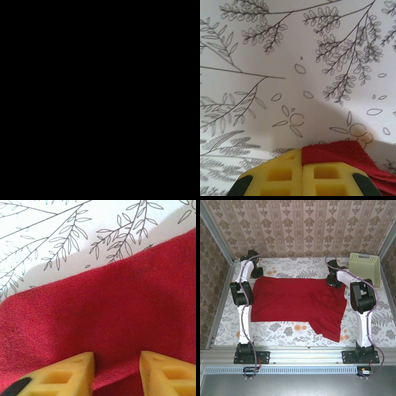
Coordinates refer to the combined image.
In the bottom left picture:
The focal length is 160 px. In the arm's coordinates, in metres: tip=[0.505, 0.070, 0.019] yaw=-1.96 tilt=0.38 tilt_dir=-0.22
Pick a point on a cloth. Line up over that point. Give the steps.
Cloth: at (127, 306)
Spot straight below the gripper: (117, 358)
Error right in the image: about 0.006 m
Error up in the image: about 0.031 m
Image right, in the arm's axes = (cos(yaw), sin(yaw)) = (cos(-1.96), sin(-1.96)) = (-0.379, -0.925)
Image up, in the arm's axes = (-sin(yaw), cos(yaw)) = (0.925, -0.379)
Move = error right * image right + error up * image up = 0.006 * (-0.379, -0.925) + 0.031 * (0.925, -0.379) = (0.026, -0.017) m
Target = tip + move = (0.505, 0.070) + (0.026, -0.017) = (0.531, 0.053) m
Distance to move = sqrt(0.026^2 + (-0.017)^2) = 0.031 m
Already lined up (within 0.02 m)? 0.031 >= 0.02, so no
